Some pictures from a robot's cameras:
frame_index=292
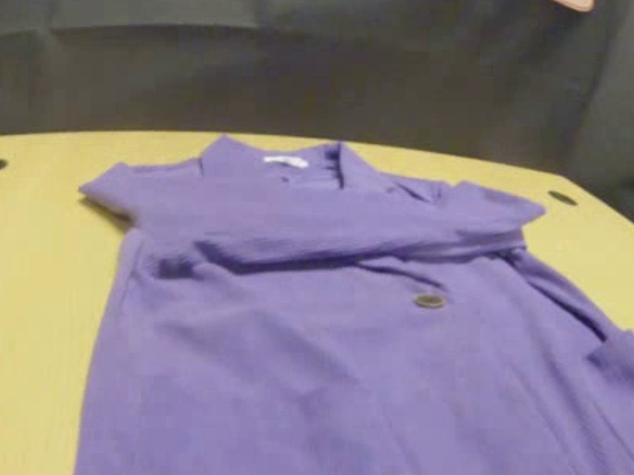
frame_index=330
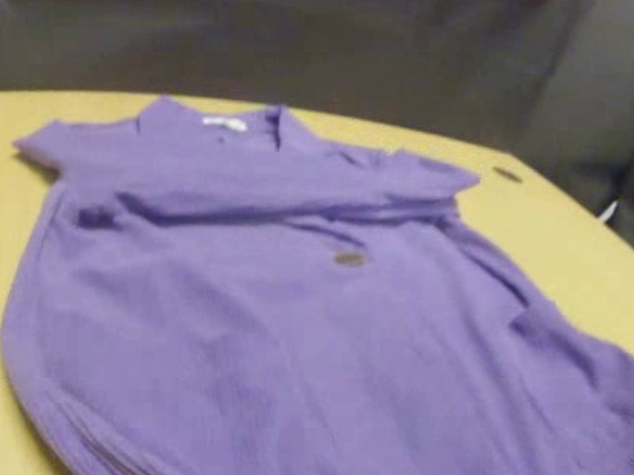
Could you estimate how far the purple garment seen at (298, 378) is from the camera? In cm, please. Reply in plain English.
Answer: Somewhere near 24.5 cm.
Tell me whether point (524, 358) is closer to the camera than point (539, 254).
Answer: yes
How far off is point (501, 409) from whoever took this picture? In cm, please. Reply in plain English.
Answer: 26.2 cm or so.
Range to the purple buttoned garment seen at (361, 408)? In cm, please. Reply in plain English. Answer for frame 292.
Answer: The purple buttoned garment seen at (361, 408) sits about 25.9 cm away.
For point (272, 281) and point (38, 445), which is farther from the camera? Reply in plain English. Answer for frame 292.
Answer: It would be point (272, 281).
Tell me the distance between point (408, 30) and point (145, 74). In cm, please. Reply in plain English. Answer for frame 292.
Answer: About 41.7 cm apart.
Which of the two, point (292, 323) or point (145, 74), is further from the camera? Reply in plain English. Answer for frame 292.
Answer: Point (145, 74), I'd say.
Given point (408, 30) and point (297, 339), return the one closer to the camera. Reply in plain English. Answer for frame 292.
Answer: Should be point (297, 339).
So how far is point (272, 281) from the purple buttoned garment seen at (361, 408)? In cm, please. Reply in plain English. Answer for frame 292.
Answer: Around 13.5 cm, point to point.
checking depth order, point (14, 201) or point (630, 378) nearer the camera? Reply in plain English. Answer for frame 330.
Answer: Point (630, 378) is closest.
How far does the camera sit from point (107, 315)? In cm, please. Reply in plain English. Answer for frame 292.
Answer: About 29.0 cm from the camera.
